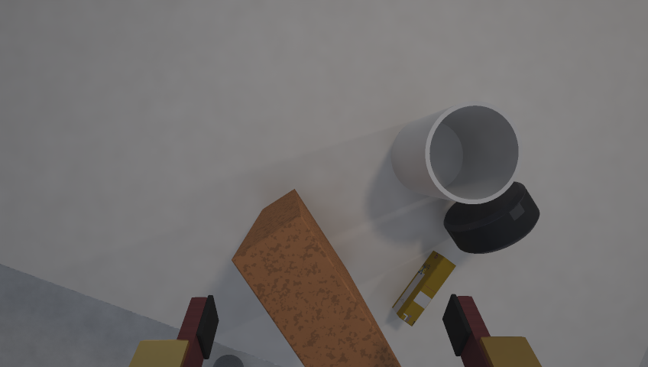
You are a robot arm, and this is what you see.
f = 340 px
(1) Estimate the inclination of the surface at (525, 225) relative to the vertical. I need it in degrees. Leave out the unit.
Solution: 81
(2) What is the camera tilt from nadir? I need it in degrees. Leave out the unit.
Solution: 7
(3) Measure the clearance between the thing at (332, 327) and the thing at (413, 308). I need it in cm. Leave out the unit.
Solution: 7
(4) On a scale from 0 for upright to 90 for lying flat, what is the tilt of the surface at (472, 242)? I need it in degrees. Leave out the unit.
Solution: 31
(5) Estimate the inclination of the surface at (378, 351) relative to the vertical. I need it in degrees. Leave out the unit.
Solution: 90
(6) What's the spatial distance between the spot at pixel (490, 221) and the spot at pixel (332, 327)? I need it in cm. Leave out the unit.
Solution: 20
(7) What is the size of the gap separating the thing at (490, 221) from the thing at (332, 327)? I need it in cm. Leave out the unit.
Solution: 11
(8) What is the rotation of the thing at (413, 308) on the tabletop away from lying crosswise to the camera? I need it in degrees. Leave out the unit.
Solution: 53
